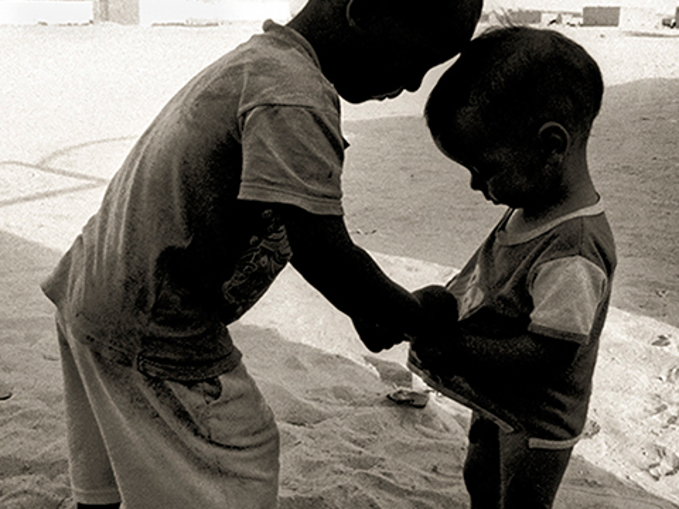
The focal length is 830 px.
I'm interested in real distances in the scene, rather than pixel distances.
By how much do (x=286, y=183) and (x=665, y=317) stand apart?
3.48m

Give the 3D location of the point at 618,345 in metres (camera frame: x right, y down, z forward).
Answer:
(1.28, 0.42, 3.99)

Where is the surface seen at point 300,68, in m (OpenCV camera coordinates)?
(-0.07, -0.32, 1.43)

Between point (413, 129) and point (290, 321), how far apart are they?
6.56m

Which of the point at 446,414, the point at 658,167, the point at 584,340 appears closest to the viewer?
the point at 584,340

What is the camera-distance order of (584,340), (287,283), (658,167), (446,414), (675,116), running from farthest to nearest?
(675,116)
(658,167)
(287,283)
(446,414)
(584,340)

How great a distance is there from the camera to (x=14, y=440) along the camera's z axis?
2912mm

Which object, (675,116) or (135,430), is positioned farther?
(675,116)

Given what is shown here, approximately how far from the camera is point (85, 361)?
1.77 metres

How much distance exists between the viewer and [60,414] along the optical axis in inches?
123

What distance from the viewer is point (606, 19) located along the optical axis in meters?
28.4

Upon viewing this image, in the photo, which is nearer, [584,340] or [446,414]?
[584,340]

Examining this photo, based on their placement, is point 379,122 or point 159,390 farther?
point 379,122

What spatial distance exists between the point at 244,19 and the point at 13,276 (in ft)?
112

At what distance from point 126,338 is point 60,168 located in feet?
22.5

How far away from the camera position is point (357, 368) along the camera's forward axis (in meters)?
3.74

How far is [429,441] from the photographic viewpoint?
10.1 feet

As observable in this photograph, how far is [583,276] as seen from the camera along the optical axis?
154 centimetres

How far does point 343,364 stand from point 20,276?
225 centimetres

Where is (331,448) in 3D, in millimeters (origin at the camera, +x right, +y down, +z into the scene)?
(-35, 688, 2967)

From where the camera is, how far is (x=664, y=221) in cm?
611

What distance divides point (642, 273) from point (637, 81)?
9.15 m

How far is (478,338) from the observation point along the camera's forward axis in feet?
5.25
